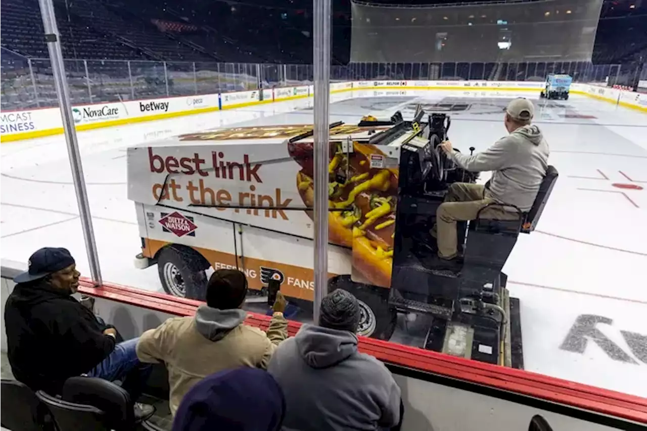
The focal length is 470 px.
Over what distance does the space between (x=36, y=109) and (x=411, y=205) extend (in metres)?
10.5

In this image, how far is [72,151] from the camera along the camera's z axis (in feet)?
7.78

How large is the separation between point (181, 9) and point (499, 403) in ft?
92.4

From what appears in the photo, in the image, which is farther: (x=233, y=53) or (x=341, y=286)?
(x=233, y=53)

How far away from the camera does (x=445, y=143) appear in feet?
8.78

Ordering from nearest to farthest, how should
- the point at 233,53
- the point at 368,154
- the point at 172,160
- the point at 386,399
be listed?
the point at 386,399
the point at 368,154
the point at 172,160
the point at 233,53

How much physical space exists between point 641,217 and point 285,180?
15.4ft

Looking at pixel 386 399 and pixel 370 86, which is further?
pixel 370 86

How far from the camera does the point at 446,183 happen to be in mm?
3178

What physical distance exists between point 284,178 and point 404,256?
0.82 metres

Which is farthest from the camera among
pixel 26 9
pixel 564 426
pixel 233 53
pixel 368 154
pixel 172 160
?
pixel 233 53

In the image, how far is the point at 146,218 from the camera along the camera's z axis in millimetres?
3176

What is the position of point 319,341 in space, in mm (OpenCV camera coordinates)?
(-12, 349, 1297)

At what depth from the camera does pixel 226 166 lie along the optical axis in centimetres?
277

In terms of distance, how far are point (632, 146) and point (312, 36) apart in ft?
35.2

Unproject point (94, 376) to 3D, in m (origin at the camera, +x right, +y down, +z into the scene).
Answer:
(-0.94, 0.66, 1.93)

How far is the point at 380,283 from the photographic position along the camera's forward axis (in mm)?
2580

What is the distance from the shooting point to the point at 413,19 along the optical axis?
27391 millimetres

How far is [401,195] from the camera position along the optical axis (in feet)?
8.16

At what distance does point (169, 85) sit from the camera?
14.9 metres

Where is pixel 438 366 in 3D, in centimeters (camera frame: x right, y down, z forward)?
(46, 60, 185)

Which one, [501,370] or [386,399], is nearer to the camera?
[386,399]

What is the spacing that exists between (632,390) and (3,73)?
12364 mm
